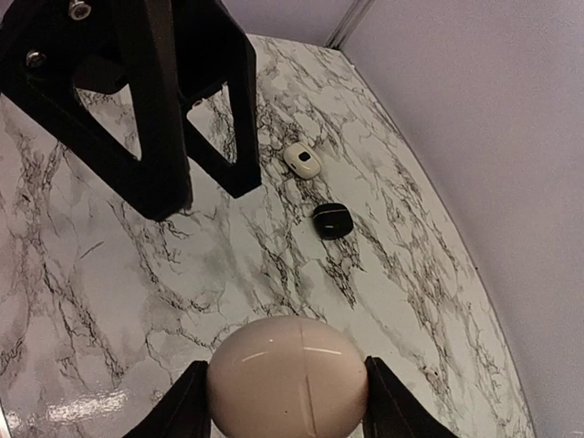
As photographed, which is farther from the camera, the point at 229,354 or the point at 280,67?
the point at 280,67

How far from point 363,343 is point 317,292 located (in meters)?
0.08

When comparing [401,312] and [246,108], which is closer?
[246,108]

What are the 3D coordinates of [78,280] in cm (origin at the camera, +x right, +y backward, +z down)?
(-18.8, -24.3, 5.8)

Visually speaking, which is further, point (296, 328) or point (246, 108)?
point (246, 108)

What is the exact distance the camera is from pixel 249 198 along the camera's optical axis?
0.37 m

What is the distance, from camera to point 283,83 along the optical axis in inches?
20.60

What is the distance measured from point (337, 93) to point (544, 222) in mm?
463

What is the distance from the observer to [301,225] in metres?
0.39

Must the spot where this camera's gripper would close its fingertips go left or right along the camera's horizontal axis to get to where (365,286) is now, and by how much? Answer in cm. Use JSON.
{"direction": "right", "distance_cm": 10.1}

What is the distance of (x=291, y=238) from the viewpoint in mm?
370

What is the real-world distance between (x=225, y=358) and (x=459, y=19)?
27.21 inches

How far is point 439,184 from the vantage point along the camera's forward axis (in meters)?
0.60

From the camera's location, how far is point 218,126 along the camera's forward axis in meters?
0.41

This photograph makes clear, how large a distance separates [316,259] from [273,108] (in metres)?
0.25

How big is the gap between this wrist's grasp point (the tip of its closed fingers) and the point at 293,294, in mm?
244

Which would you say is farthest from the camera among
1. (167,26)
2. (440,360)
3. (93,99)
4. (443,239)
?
(443,239)

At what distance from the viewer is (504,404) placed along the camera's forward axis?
1.280ft

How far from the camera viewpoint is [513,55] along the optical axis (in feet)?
1.34

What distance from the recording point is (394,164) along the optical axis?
548mm

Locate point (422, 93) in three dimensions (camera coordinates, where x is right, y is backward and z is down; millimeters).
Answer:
(295, -590, -262)

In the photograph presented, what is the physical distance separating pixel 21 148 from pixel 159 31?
0.34 metres

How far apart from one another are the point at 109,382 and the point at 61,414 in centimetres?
5.5

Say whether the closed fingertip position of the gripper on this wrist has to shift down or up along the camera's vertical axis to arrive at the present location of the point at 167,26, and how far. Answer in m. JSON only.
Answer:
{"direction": "up", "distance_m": 0.102}

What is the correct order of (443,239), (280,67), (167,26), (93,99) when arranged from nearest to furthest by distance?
(167,26) < (93,99) < (443,239) < (280,67)

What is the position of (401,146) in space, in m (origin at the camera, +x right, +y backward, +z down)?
(0.236, -0.595, -0.142)

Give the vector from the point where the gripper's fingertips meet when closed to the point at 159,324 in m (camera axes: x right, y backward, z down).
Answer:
(-0.115, -0.166, 0.046)
